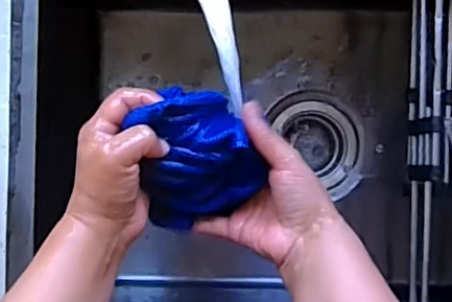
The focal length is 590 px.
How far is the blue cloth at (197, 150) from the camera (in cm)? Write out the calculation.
Opposite edges: (172, 87), (217, 217)
Real size ≈ 10.7 cm
Size in the image = √((217 − 172)² + (217 − 87)²) = 138 px
Distance from the camera = focal length × real size / size in the image = 590 × 10.7 / 138 = 45.7 cm
